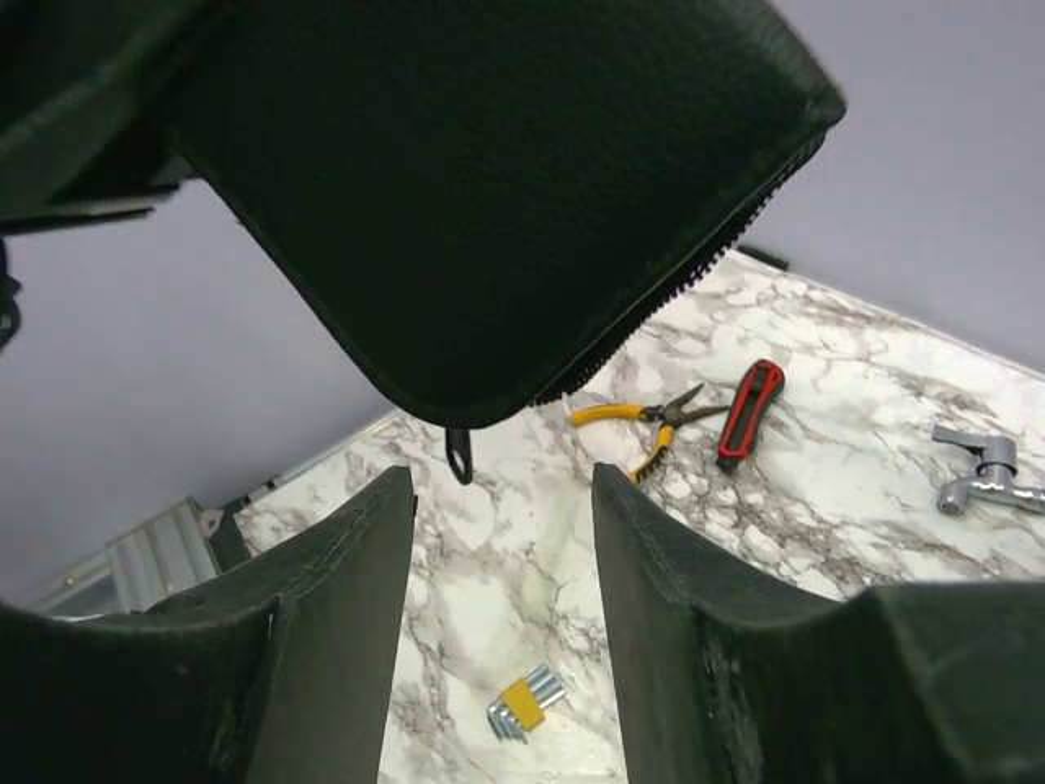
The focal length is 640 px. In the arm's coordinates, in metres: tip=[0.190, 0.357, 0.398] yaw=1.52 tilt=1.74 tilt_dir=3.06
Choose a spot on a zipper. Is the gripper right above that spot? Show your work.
Zipper: at (593, 360)
Where the gripper would land: (500, 480)
Gap right in the picture ≈ 0.025 m
Gap up in the picture ≈ -0.013 m (measured in the arm's xy plane; from this camera angle, the point appears above the landing spot)
Picture right, in the arm's axes = (cos(yaw), sin(yaw)) = (cos(1.52), sin(1.52)) = (0.051, 0.999)
Picture up, in the arm's axes = (-sin(yaw), cos(yaw)) = (-0.999, 0.051)
Move = gap right * picture right + gap up * picture up = 0.025 * (0.051, 0.999) + (-0.013) * (-0.999, 0.051) = (0.014, 0.024) m
Target = tip + move = (0.190, 0.357) + (0.014, 0.024) = (0.204, 0.381) m
Length of the move = sqrt(0.014^2 + 0.024^2) = 0.028 m
Lined up (within 0.02 m)? 0.028 >= 0.02, so no
